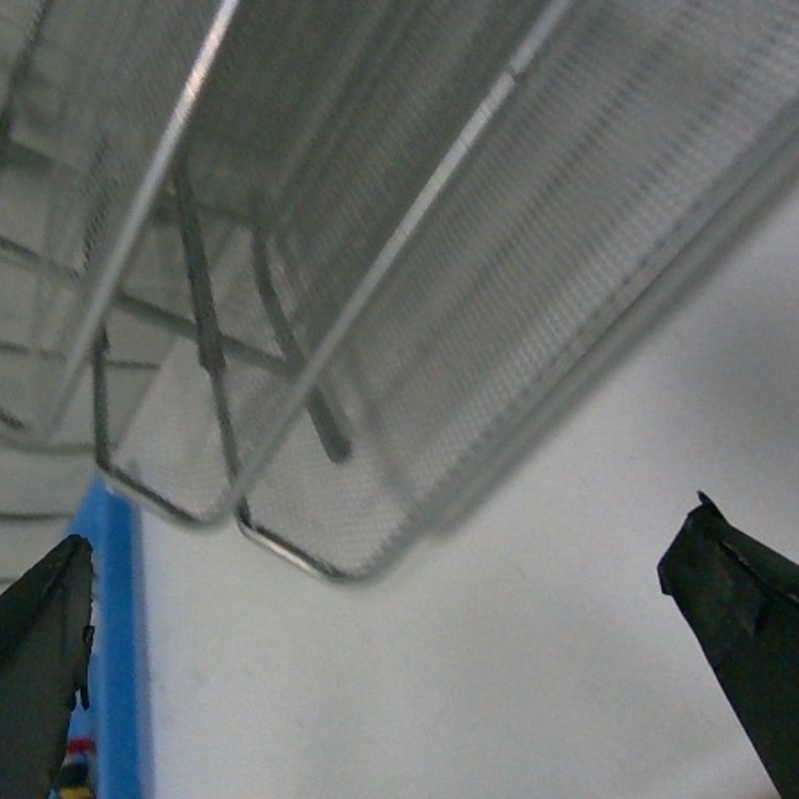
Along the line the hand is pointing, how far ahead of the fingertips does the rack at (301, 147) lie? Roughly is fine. 43 centimetres
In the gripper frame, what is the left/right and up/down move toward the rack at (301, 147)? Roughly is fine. 1 centimetre left / 4 centimetres down
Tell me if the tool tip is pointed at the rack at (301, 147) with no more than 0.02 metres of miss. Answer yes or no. No
